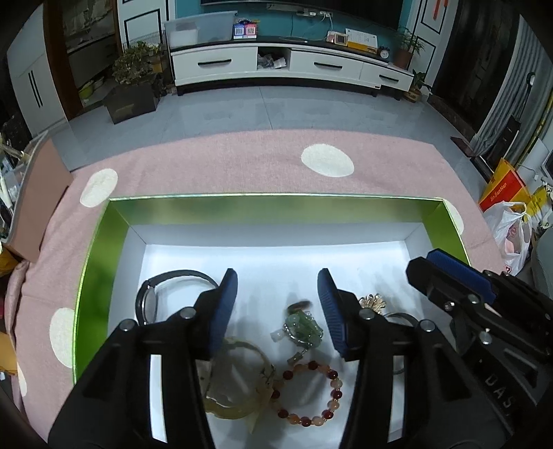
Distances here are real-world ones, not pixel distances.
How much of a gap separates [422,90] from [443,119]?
1.388 ft

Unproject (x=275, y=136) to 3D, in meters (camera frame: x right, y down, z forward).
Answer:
(-0.001, -0.116, 0.285)

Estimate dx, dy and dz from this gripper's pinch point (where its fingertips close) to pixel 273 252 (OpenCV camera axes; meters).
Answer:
(-0.002, -0.004, 0.057)

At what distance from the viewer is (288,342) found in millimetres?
145

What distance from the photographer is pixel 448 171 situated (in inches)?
11.77

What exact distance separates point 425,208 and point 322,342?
143mm

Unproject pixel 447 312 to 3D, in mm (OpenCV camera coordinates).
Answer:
(86, 47, 73)

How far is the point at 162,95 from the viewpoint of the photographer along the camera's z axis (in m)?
1.284

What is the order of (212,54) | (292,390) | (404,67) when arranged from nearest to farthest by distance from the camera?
1. (292,390)
2. (212,54)
3. (404,67)

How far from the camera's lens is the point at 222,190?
22.8 cm

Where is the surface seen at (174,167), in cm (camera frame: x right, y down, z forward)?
(-12.9, -6.6, 24.3)

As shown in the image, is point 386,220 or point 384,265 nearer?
point 386,220

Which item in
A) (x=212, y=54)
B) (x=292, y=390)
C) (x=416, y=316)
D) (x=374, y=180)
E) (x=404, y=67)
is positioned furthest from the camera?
(x=404, y=67)

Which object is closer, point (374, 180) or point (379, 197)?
point (379, 197)

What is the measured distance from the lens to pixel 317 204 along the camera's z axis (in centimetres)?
14.2

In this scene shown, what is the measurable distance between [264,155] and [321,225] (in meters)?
0.141

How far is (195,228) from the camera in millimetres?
158

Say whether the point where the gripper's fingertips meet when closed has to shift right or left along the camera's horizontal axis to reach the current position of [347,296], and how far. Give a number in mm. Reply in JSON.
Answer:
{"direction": "right", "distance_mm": 33}

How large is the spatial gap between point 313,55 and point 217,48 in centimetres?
68.1

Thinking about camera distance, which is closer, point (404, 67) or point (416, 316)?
point (416, 316)

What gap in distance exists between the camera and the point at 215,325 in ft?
0.245

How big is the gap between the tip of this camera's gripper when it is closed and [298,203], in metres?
0.048

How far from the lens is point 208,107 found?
3.911ft

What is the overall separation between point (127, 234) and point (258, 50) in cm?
160.6

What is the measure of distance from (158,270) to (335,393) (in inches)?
7.21

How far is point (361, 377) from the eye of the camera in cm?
4.8

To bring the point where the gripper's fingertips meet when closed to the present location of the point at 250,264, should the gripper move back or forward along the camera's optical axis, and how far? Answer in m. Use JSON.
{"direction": "forward", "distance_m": 0.050}
